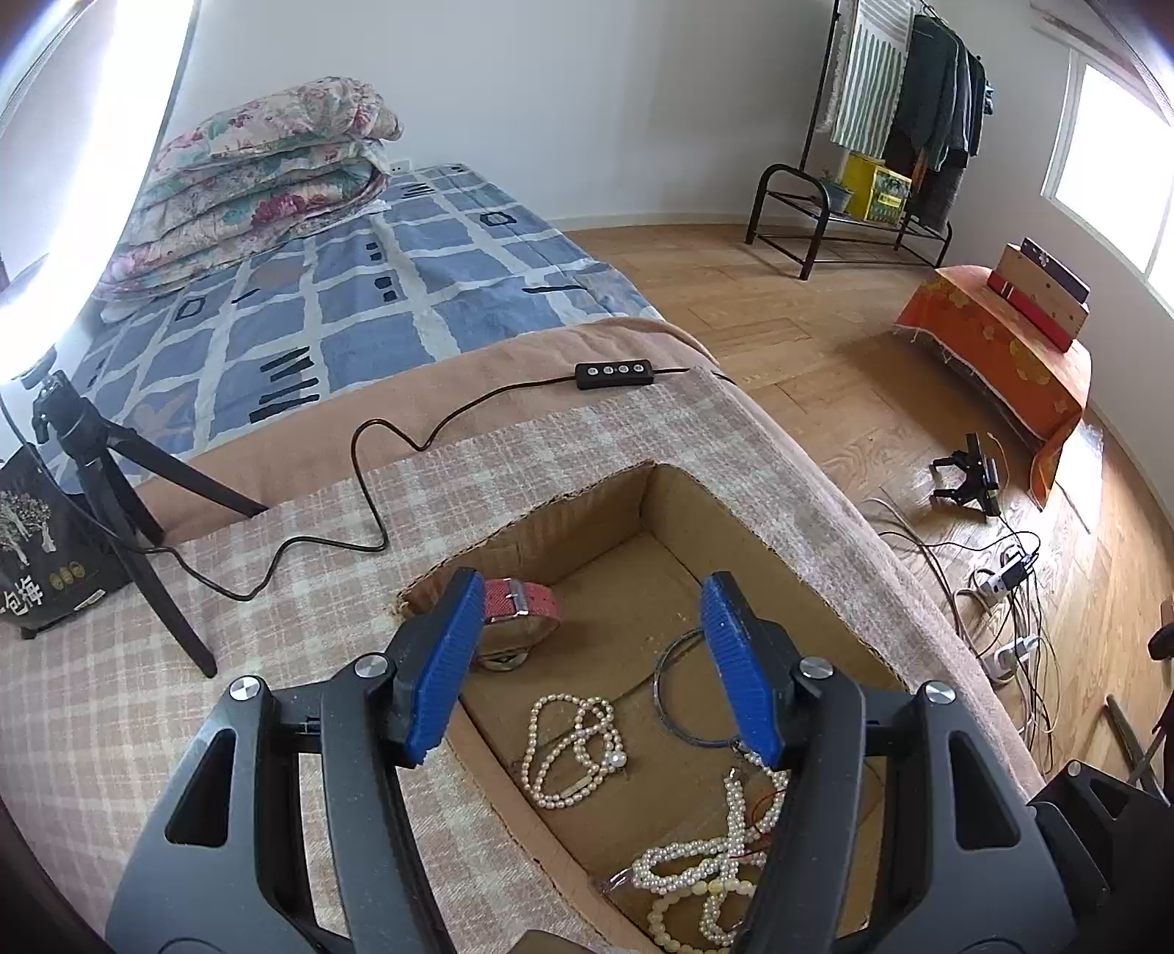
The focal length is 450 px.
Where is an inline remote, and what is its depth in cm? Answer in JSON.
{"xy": [613, 375], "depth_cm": 38.5}
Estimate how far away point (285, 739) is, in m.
0.057
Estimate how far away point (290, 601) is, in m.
0.232
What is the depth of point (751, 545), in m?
0.223
